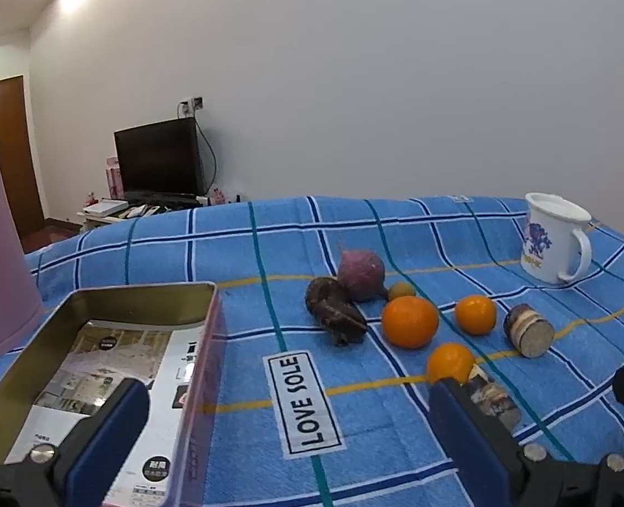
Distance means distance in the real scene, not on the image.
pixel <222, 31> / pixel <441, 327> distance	179 centimetres.
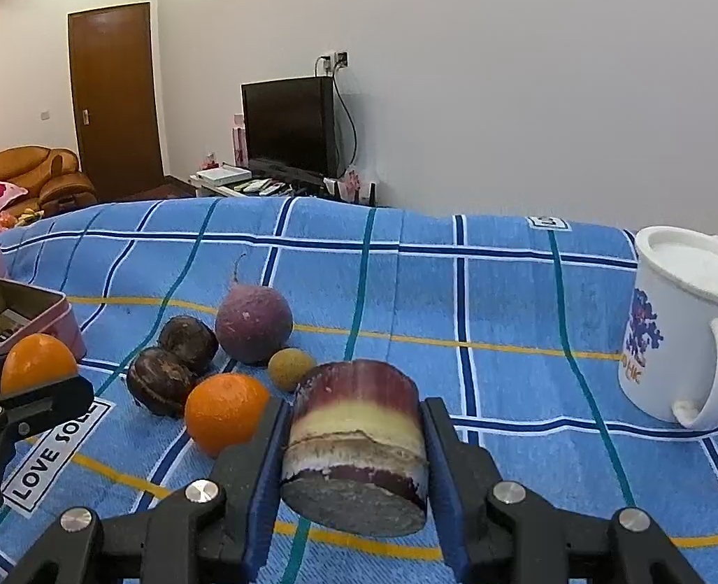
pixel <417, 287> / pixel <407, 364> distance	7 centimetres.
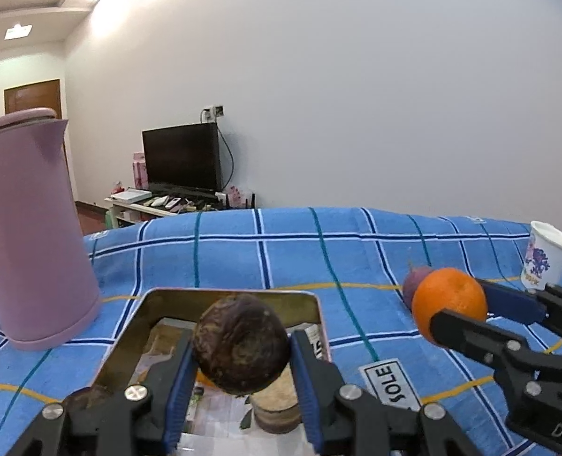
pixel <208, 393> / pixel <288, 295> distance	10 centimetres.
